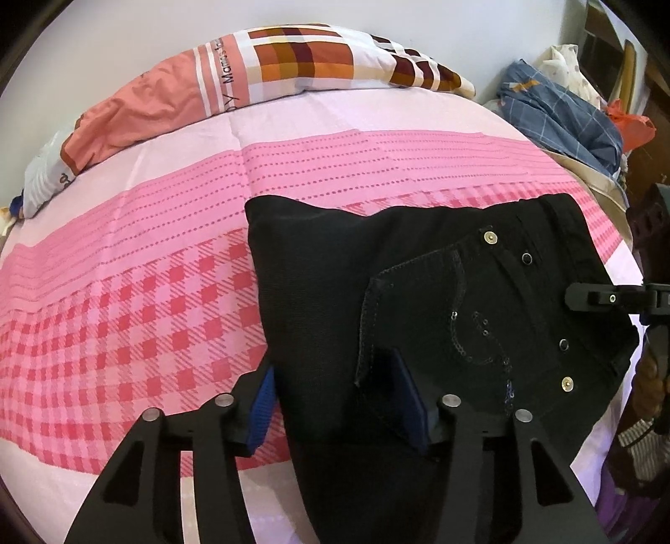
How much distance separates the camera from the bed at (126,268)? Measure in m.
0.166 m
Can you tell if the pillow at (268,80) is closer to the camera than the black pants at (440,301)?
No
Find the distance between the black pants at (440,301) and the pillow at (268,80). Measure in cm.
40.8 cm
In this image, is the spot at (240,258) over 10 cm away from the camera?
Yes
